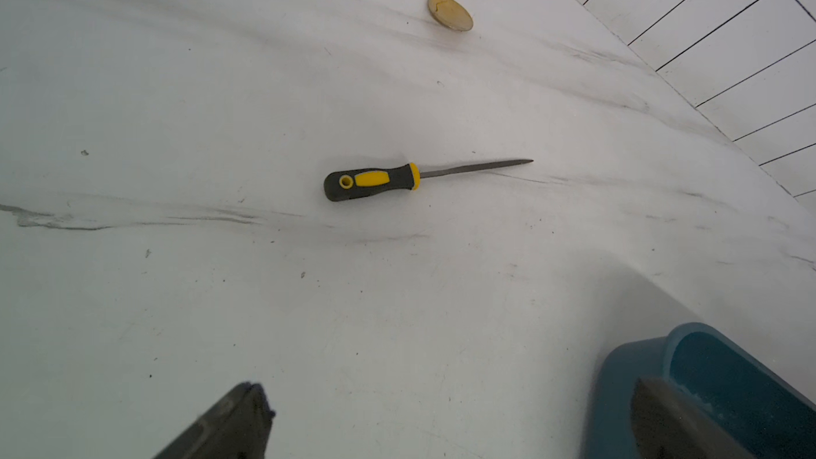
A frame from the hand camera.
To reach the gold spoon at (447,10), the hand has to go right.
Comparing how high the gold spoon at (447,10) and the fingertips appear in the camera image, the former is higher.
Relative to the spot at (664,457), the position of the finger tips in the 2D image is higher.
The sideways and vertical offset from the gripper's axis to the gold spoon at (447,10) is 0.011 meters right and 0.055 meters up.
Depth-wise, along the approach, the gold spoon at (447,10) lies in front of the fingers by 0.293 meters.
